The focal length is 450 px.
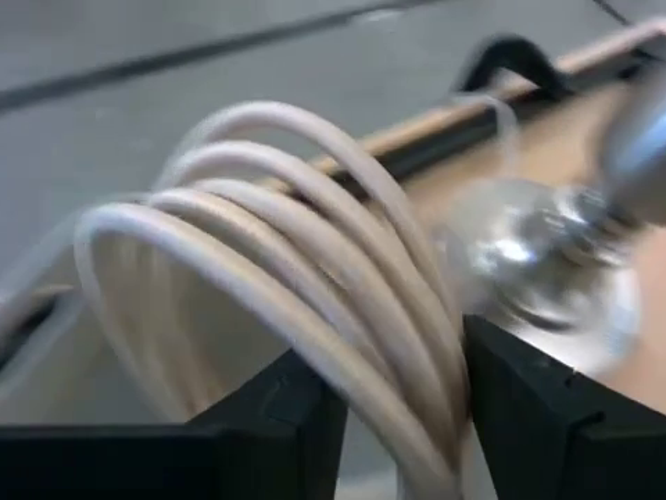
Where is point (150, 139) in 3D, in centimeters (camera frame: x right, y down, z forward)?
(-53.2, -32.4, 135.9)

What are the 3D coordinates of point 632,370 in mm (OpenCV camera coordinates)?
(189, 76, 268)

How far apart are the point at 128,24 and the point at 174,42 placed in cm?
16.9

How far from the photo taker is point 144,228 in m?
0.084

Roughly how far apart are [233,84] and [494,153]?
1.391 metres

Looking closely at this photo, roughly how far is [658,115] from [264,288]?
15.4cm

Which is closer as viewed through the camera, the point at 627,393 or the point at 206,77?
the point at 627,393

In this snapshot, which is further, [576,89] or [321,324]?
[576,89]

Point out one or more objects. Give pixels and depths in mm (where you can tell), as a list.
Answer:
- coil (404, 349): 81 mm
- coiled cream cable (280, 236)

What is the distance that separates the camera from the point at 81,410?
0.751 ft

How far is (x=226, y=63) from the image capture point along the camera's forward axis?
5.292ft

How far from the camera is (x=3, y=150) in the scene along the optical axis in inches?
48.73

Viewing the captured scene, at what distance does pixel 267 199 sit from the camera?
0.088 m

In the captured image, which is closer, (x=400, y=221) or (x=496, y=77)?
(x=400, y=221)

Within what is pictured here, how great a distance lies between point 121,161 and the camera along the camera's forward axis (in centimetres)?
129.4

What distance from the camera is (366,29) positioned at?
6.160 ft

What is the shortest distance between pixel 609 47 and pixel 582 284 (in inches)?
13.69

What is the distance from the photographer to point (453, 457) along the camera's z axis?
0.283 feet
